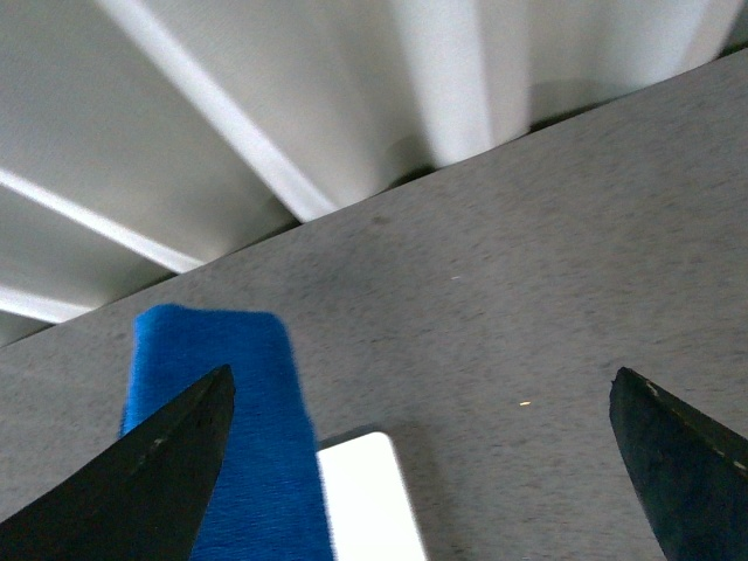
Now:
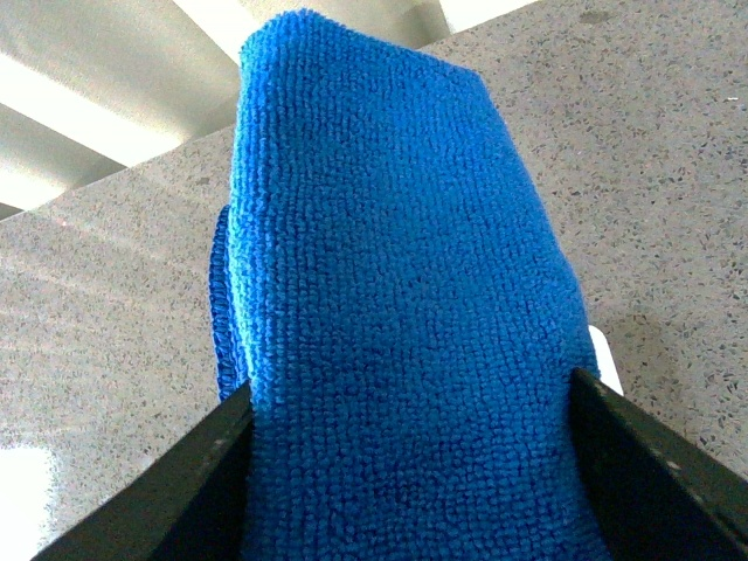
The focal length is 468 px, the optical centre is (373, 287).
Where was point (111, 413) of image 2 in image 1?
hidden
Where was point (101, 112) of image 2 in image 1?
[33, 296]
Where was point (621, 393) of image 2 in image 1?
[402, 474]
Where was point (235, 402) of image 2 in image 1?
on the gripper
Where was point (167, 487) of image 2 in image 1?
on the gripper
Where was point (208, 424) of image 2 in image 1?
on the gripper
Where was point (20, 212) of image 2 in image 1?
out of view
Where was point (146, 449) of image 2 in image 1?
out of view
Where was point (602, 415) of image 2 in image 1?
on the gripper
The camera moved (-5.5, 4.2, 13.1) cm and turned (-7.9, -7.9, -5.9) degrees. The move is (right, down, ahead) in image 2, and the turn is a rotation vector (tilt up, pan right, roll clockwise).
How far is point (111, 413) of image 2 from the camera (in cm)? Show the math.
Same point in image 1: hidden, so can't triangulate
Depth ≈ 33.3 cm
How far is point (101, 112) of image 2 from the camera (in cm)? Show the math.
Same point in image 1: (33, 296)
Lens distortion: small
Corrected for the turn = (33, 296) rotated by (7.9, 7.9, 5.9) degrees = (124, 204)
Parallax in y = 204 − 112 = 92 px
Pixels from centre = 204 − 287 = -83 px
Depth = (focal length × move down − pixels from centre × move ahead) ÷ parallax = (468 × 4.2 − (-83) × 13.1) ÷ 92 = (1965.6 − (-1087.3)) ÷ 92 = 3052.9 ÷ 92 = 33.2 cm
